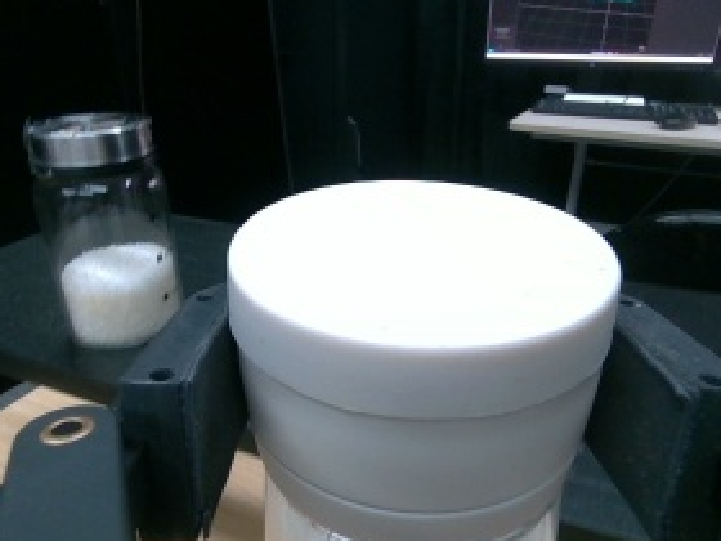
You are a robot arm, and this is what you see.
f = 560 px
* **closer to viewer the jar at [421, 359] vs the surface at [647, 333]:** the jar at [421, 359]
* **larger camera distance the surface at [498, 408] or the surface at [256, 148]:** the surface at [256, 148]
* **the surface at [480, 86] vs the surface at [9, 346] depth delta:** 1898 millimeters
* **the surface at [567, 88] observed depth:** 1966 millimeters
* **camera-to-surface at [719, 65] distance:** 1678 millimeters
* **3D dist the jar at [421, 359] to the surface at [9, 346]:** 298 millimeters
